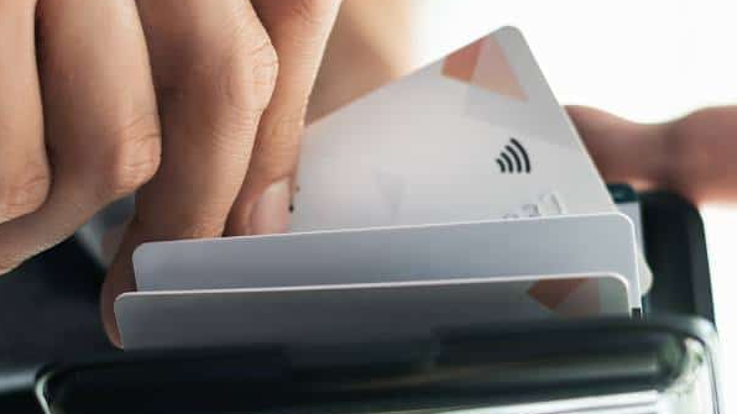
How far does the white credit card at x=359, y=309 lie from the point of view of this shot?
10.6 in

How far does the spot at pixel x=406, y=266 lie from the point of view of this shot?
10.7 in

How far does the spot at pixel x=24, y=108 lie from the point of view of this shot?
10.0 in

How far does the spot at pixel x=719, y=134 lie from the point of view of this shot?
15.0 in

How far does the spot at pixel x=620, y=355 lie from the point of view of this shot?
10.0 in

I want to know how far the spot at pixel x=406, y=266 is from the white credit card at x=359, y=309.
0.4 in

